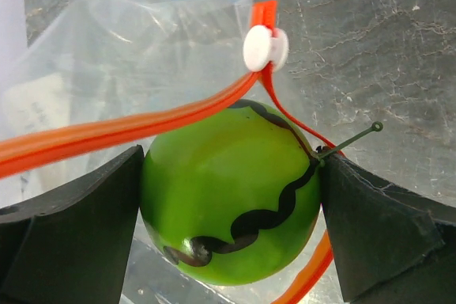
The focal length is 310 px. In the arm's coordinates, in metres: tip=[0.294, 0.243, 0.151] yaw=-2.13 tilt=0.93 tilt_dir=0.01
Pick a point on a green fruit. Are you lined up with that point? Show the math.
Green fruit: pixel (230, 203)
Going straight down, the gripper lands at: (230, 150)
Offset right in the picture ≈ 0.025 m
Offset up in the picture ≈ -0.008 m
Picture right, in the arm's axes = (cos(yaw), sin(yaw)) = (cos(-2.13), sin(-2.13)) = (-0.531, -0.848)
Picture up, in the arm's axes = (-sin(yaw), cos(yaw)) = (0.848, -0.531)
Move = offset right * picture right + offset up * picture up = 0.025 * (-0.531, -0.848) + (-0.008) * (0.848, -0.531) = (-0.020, -0.017) m
Target = tip + move = (0.294, 0.243) + (-0.020, -0.017) = (0.274, 0.226) m
Length of the move = sqrt((-0.020)^2 + (-0.017)^2) = 0.026 m
Lined up (within 0.02 m)? 0.026 >= 0.02, so no
